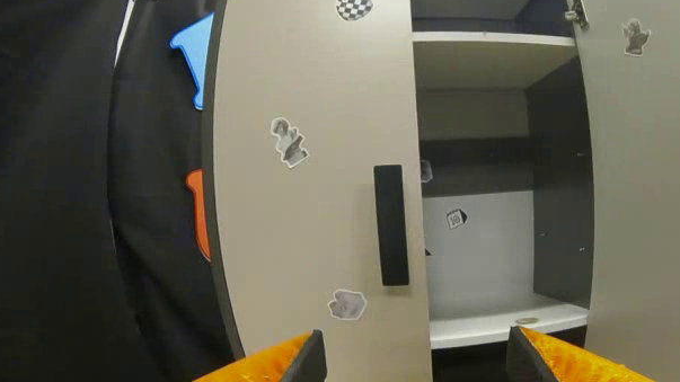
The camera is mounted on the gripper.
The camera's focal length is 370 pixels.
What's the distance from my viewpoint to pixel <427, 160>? It's 0.657 metres away.
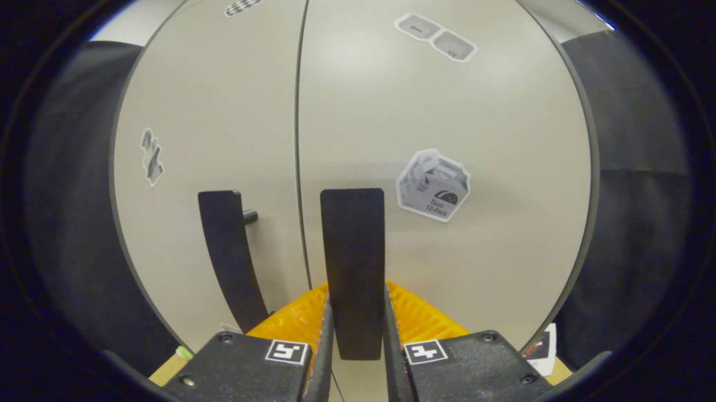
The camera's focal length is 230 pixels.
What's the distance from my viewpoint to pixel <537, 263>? It's 0.140 metres away.
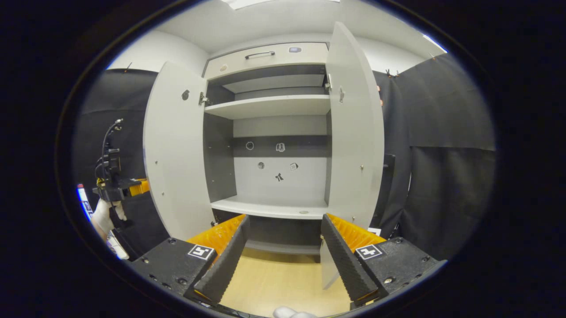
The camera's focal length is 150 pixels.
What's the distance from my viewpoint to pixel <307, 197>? It's 0.771 metres away.
